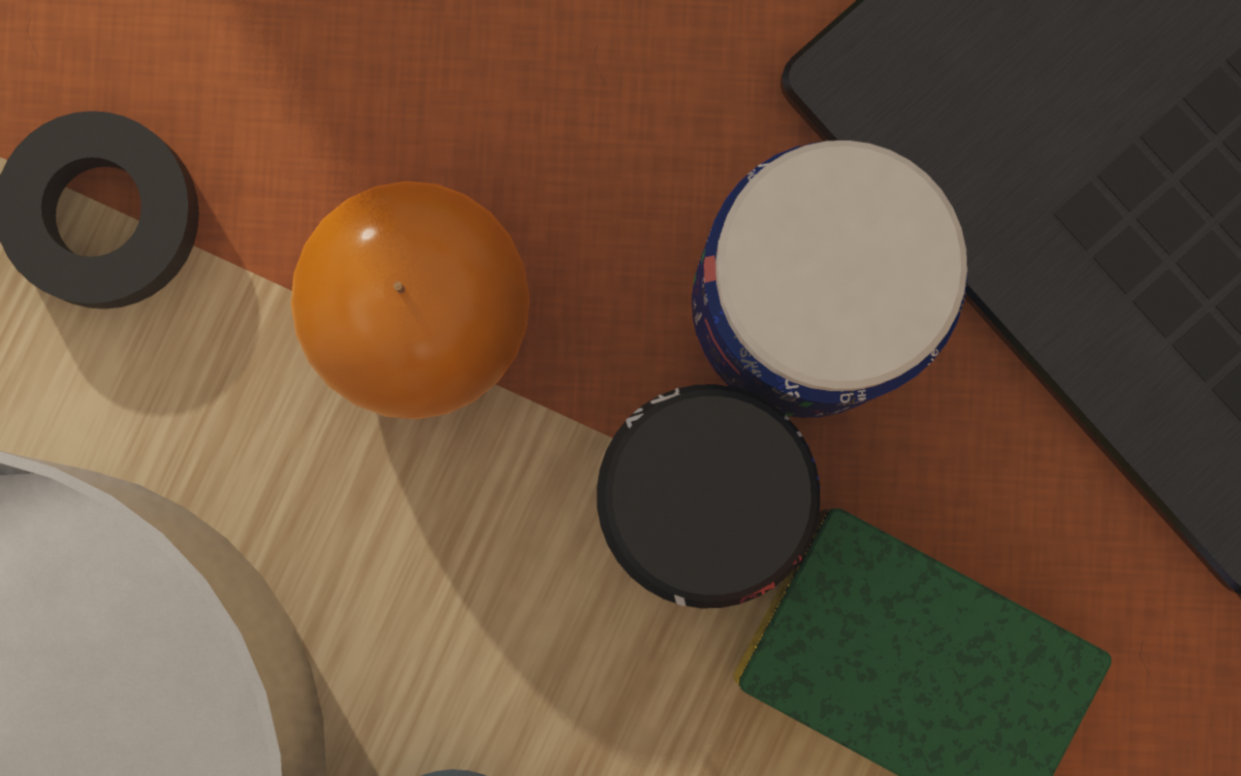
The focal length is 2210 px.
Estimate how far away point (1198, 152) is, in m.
0.72
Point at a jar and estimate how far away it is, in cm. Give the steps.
Position in the image: (708, 496)
Opposite edges: (596, 496), (819, 496)
Apparent span = 819 - 596 = 223 px
Real span ≈ 6.5 cm
Depth = focal length · real span / apparent span = 2210 · 6.5 / 223 = 64.4 cm
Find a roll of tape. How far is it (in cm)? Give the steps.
Position in the image: (43, 188)
Opposite edges: (99, 112), (99, 307)
Apparent span = 307 - 112 = 195 px
Real span ≈ 6.3 cm
Depth = focal length · real span / apparent span = 2210 · 6.3 / 195 = 71.4 cm
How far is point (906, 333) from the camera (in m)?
0.61
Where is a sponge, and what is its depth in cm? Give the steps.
Position in the image: (917, 661)
Opposite edges: (872, 762), (971, 579)
Apparent span = √((971 - 872)² + (762 - 579)²) = 208 px
Real span ≈ 6.4 cm
Depth = focal length · real span / apparent span = 2210 · 6.4 / 208 = 68.0 cm
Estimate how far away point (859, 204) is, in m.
0.61
